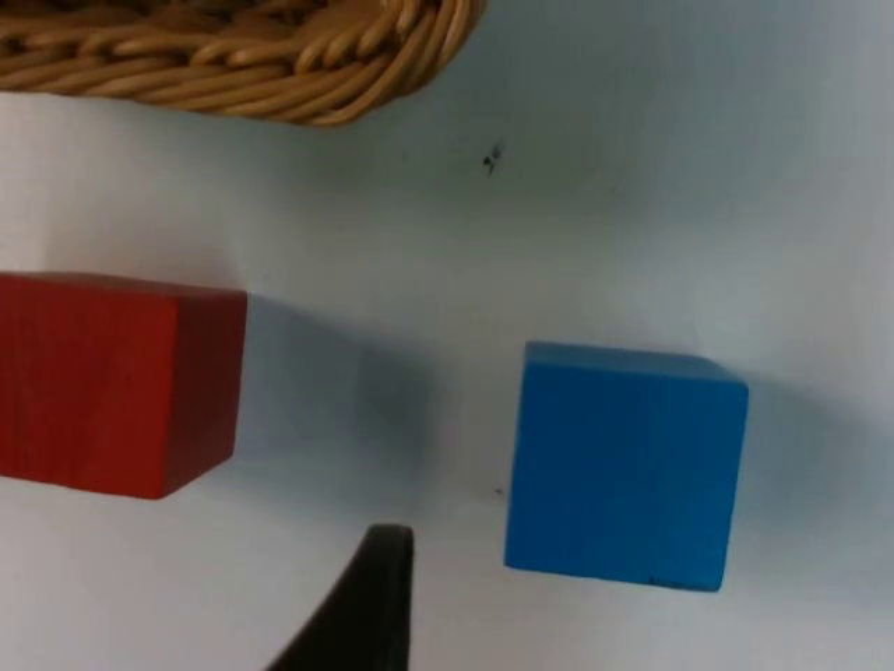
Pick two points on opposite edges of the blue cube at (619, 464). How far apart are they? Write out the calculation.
Physical size: about 4.9 cm
Edge pixels: (515, 453), (737, 478)
Apparent size = sqrt((737 - 515)^2 + (478 - 453)^2) = 223 px
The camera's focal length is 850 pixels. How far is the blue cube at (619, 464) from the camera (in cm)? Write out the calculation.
Depth = focal length * physical size / apparent size = 850 * 4.9 / 223 = 18.7 cm
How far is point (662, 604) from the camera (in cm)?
24.5
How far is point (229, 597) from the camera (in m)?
0.258
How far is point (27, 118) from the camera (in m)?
0.250
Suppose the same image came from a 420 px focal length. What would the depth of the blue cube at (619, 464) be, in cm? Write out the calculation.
Depth = focal length * physical size / apparent size = 420 * 4.9 / 223 = 9.2 cm
